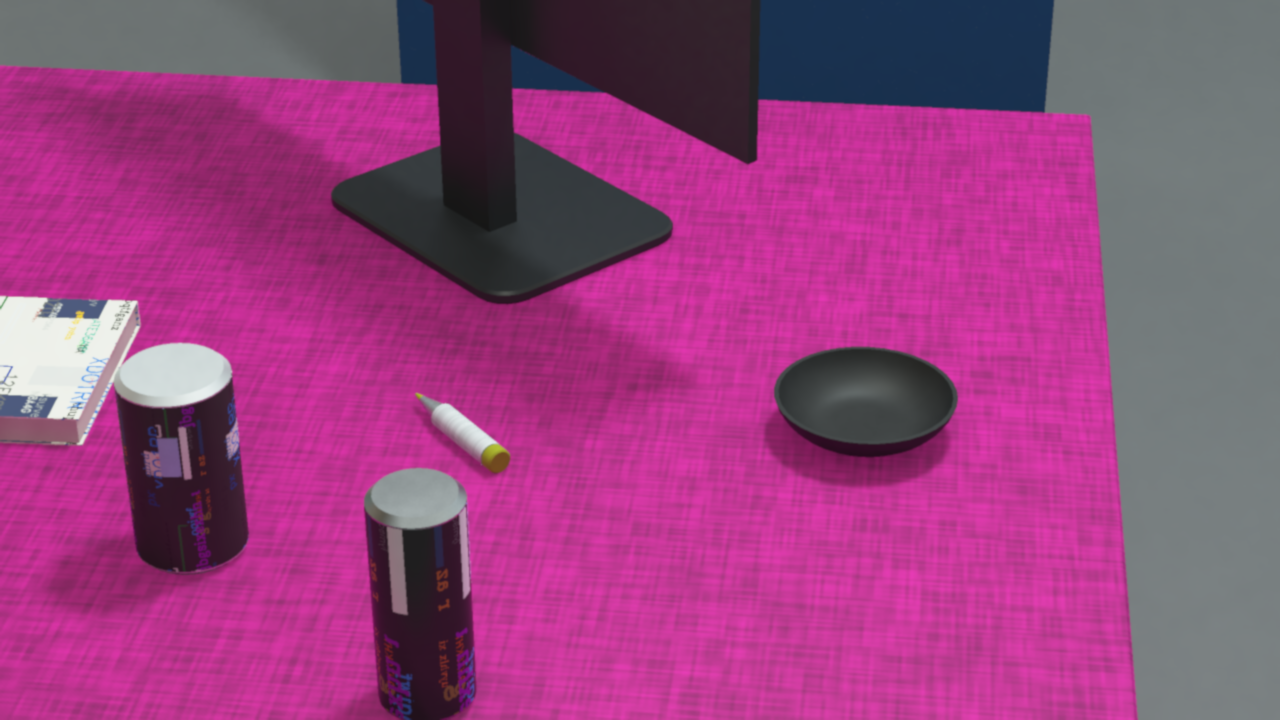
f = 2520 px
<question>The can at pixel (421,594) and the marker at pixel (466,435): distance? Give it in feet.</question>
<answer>0.9ft</answer>
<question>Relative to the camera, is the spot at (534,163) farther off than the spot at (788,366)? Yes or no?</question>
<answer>Yes</answer>
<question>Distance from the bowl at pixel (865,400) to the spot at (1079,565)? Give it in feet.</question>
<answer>0.7ft</answer>
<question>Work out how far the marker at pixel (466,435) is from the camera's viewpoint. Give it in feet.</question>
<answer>5.1ft</answer>
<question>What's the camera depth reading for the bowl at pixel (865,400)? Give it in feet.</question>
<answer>5.3ft</answer>
